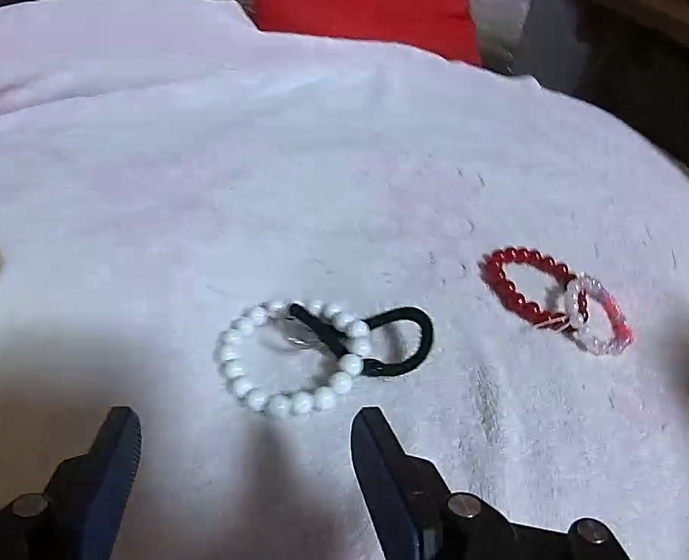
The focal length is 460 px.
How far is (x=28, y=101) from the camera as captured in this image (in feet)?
1.22

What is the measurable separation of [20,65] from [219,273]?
15.75 inches

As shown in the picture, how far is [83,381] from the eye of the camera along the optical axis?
160 millimetres

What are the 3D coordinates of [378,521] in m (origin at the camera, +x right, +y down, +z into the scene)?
(0.010, 0.052, 0.092)

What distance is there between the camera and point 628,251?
31.0cm

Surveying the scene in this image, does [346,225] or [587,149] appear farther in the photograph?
[587,149]

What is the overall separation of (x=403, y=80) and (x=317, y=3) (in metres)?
0.28

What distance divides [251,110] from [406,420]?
29.6 cm

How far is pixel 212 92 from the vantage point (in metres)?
0.41

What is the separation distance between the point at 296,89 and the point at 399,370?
33.1 centimetres

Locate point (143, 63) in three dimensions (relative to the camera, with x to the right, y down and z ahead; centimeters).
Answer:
(-20.0, -23.4, 41.7)

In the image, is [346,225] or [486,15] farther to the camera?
[486,15]

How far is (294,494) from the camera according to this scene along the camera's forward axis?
0.15m

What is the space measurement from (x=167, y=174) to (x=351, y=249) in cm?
13.1

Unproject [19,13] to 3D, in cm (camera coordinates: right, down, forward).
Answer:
(-37.7, -34.6, 39.7)

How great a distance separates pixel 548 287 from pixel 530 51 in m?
0.96

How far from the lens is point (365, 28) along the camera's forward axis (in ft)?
2.18

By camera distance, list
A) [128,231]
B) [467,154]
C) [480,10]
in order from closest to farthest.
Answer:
1. [128,231]
2. [467,154]
3. [480,10]

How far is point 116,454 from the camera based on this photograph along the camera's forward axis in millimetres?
88

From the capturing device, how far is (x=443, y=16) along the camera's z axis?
708 millimetres

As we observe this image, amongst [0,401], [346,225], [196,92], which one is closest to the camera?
[0,401]

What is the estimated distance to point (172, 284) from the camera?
8.21 inches

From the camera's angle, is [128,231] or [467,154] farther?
[467,154]
